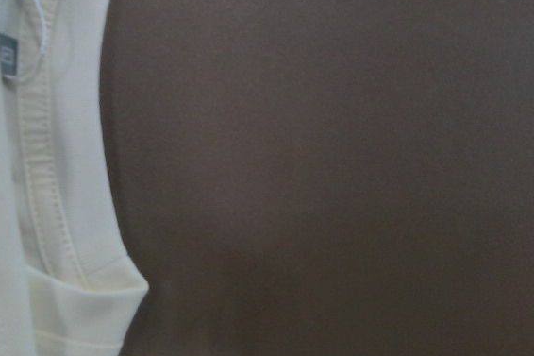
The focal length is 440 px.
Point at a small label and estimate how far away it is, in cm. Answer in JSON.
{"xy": [7, 42], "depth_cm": 15.4}
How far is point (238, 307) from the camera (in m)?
0.179
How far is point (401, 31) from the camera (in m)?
0.204
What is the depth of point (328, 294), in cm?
19.1
